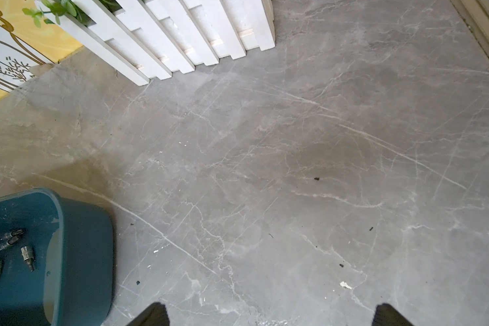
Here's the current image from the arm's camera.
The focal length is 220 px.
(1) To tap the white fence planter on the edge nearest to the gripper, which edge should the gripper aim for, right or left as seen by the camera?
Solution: Right
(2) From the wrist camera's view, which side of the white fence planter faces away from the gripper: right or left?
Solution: Left
